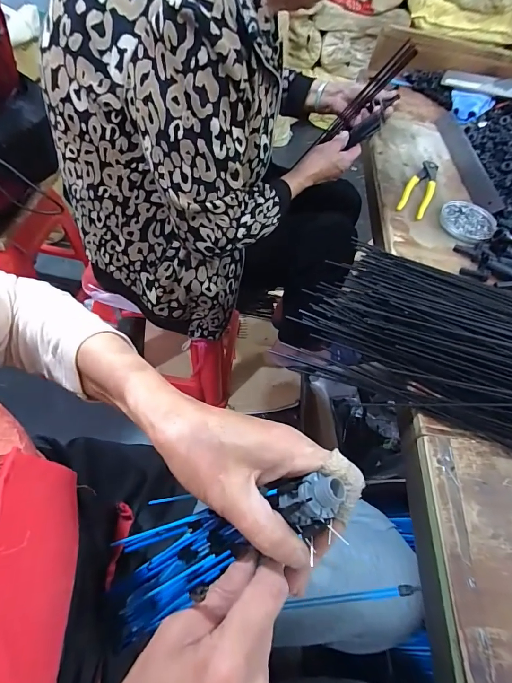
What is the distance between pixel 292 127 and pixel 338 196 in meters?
1.347

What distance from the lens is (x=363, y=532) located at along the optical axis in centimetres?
43.2

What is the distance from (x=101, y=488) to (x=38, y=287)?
0.218 metres

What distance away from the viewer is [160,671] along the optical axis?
0.620 ft

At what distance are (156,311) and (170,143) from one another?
329mm

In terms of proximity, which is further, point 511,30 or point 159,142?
point 511,30

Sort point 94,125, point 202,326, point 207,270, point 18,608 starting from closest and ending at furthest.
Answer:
point 18,608 → point 94,125 → point 207,270 → point 202,326

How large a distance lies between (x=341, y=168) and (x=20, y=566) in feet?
2.303

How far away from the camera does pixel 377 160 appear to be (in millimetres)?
682

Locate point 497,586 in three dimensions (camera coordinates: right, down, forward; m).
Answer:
(0.211, 0.214, 0.324)

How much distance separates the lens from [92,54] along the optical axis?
448 millimetres

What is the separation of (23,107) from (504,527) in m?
0.990

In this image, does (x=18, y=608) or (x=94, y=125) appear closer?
(x=18, y=608)

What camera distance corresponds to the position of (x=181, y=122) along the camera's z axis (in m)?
0.447

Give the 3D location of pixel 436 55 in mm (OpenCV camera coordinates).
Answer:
(398, -630, 824)

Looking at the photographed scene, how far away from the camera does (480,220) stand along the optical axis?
60.4cm

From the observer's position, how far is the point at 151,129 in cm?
45.5

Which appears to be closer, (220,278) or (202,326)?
(220,278)

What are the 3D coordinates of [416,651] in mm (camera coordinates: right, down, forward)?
(332, 642, 767)

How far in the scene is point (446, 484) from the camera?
367 millimetres

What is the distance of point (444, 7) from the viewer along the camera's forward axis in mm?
1461

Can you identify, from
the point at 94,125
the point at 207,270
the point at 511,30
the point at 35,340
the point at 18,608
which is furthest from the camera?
the point at 511,30

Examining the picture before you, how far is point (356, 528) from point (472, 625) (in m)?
0.149
